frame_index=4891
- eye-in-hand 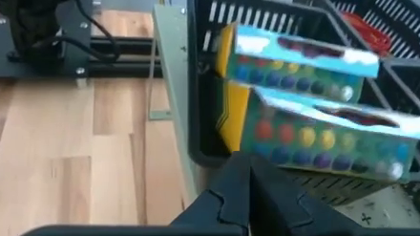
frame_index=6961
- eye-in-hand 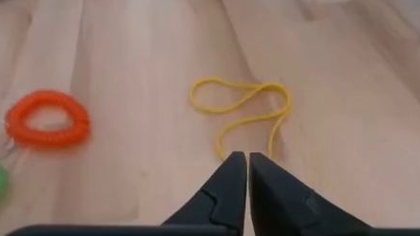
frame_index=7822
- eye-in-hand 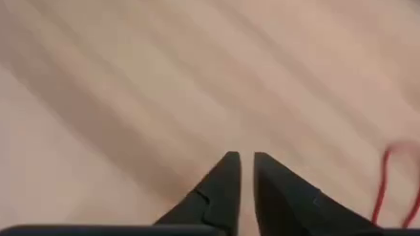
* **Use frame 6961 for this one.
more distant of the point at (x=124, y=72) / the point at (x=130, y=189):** the point at (x=124, y=72)
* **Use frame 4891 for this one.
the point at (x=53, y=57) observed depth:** 402 mm
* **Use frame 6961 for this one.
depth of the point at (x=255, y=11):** 299 mm
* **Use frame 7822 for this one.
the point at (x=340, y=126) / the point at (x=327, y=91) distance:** 28 mm
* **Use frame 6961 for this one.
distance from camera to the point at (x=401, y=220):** 165 mm
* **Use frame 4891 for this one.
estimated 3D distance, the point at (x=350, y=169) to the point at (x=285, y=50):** 65 mm
